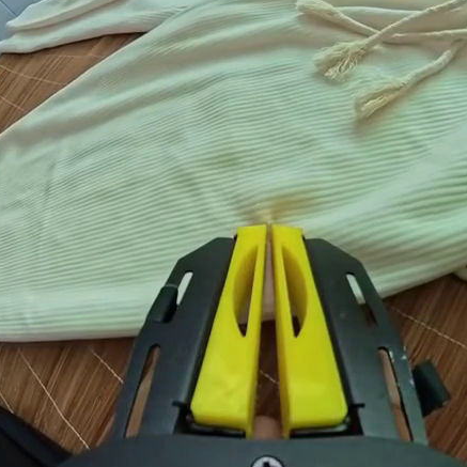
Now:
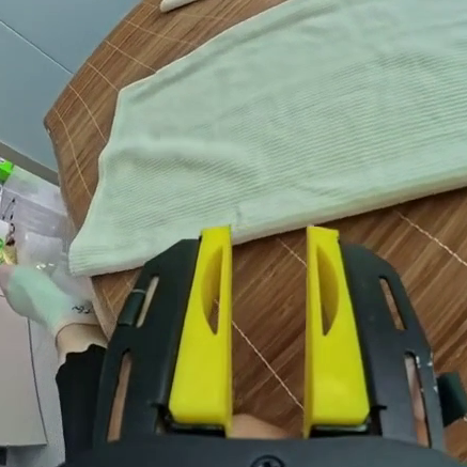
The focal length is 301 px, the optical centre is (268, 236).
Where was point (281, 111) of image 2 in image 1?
[49, 172]
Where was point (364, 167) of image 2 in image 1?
[88, 212]
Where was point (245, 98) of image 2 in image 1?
[31, 163]
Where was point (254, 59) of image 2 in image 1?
[42, 124]
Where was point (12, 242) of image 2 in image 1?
out of view
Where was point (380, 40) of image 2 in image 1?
[123, 88]
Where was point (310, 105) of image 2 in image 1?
[65, 163]
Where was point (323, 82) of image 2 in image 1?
[77, 140]
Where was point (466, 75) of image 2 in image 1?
[177, 105]
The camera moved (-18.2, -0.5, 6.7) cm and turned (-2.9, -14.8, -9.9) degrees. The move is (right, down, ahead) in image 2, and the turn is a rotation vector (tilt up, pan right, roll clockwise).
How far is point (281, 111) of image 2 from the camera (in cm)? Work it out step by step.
In image 1: (49, 172)
Lens distortion: too large to triangulate
Depth ≈ 30.2 cm
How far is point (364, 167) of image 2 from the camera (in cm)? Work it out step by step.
In image 1: (88, 212)
Lens distortion: too large to triangulate
Depth ≈ 24.5 cm
